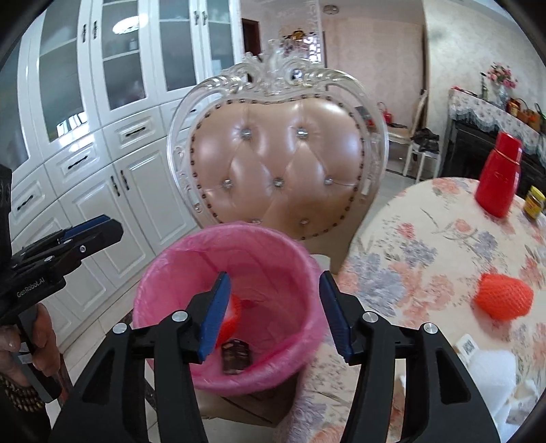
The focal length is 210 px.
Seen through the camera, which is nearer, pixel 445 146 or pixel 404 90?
pixel 445 146

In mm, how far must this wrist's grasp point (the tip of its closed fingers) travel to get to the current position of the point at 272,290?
265

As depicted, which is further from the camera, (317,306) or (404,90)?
(404,90)

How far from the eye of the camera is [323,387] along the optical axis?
0.165m

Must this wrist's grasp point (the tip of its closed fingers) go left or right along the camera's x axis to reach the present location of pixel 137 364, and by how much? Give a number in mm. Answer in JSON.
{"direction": "left", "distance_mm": 54}

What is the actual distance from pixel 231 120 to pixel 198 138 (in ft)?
0.295

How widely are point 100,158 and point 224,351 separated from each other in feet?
3.630

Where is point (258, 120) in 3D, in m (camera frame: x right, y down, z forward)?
(-0.034, -0.233, 0.427)

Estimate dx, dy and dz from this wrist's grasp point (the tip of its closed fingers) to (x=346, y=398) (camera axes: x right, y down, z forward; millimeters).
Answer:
(72, 141, 22)

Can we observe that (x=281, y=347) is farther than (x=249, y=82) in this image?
No

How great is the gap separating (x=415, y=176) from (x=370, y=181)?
7.339 ft

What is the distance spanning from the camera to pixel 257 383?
149 millimetres

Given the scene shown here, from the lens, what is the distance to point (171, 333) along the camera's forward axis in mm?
63

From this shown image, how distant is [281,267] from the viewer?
32.3 cm

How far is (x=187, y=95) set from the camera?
15.79 inches

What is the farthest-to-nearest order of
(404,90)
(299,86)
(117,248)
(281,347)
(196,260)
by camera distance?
(404,90) → (117,248) → (299,86) → (196,260) → (281,347)

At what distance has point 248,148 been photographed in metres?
0.447

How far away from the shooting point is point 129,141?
0.898 m

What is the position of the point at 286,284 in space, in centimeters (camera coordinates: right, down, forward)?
(2.0, 9.6, 33.6)

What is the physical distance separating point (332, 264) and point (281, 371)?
0.501 m

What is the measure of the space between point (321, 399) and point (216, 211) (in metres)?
0.485

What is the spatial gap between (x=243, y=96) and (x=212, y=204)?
11.34 inches

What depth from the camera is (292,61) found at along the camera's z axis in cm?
38.8

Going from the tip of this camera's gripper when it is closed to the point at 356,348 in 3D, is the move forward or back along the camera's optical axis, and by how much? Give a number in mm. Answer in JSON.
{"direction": "back", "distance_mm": 66}

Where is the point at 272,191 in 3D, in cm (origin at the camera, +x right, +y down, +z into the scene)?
(-0.5, -8.0, 48.8)

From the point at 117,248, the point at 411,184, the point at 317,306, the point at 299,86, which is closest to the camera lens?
the point at 317,306

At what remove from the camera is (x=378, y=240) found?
0.329m
